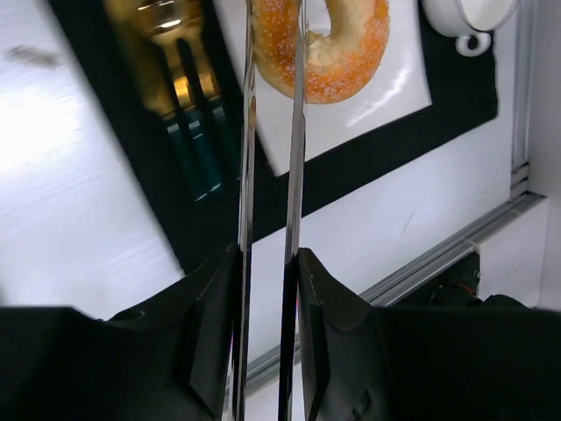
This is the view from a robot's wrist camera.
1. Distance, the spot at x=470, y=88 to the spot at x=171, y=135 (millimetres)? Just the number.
382
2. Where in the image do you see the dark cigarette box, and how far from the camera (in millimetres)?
can't see any dark cigarette box
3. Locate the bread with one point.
x=338, y=53
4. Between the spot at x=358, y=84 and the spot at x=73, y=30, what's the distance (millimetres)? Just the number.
211
